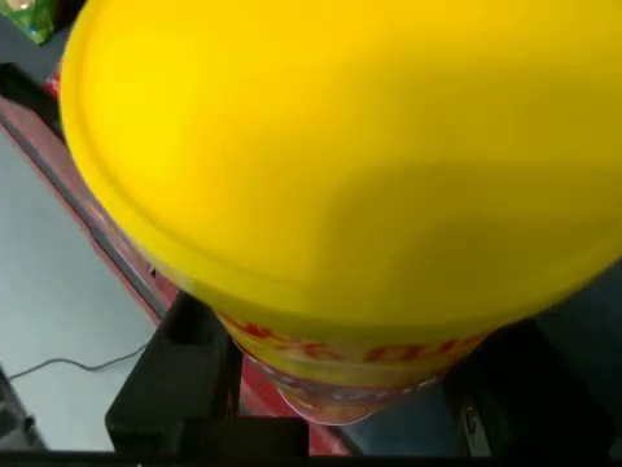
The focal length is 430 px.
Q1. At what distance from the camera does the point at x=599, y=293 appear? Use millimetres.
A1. 368 mm

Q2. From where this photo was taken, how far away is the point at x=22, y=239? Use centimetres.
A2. 147 cm

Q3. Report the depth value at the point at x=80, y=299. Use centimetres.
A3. 135 cm

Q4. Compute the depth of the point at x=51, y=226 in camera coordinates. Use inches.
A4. 59 in

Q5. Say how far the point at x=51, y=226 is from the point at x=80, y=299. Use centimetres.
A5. 34 cm

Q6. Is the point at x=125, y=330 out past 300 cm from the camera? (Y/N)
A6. N

